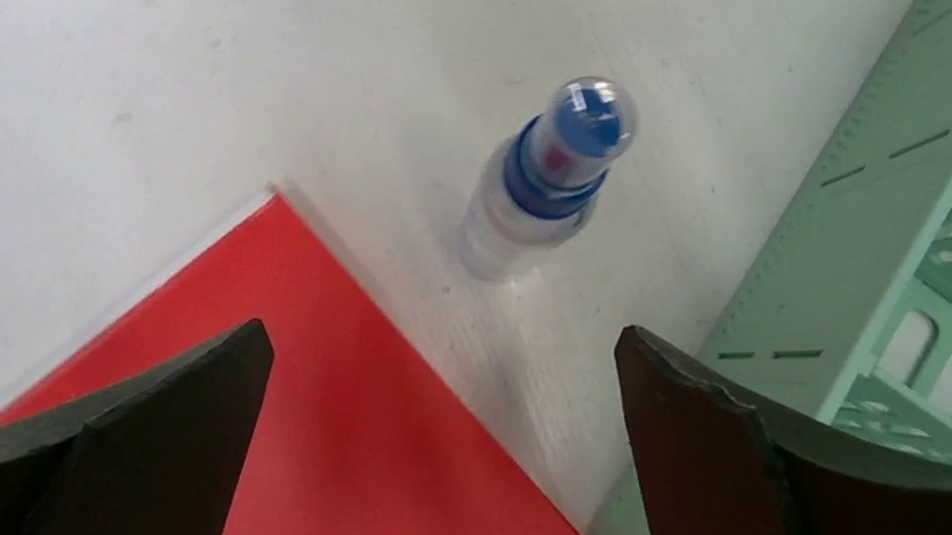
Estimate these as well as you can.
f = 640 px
1. Sliding the camera sideways to centre the folder located at (x=323, y=473), which way should it move, right or left?
left
2. Which way would a fan aimed from the folder located at (x=323, y=473) at the bottle located at (x=550, y=180) push the air, right or left as seen by the camera?
right
3. When painting this scene from back to front, would the bottle located at (x=550, y=180) be painted after the folder located at (x=323, y=473)?
yes
4. Suppose the lens is sharp at the distance of the folder located at (x=323, y=473). Is the bottle located at (x=550, y=180) blurry from being behind the focus or in front of the focus?
in front of the focus
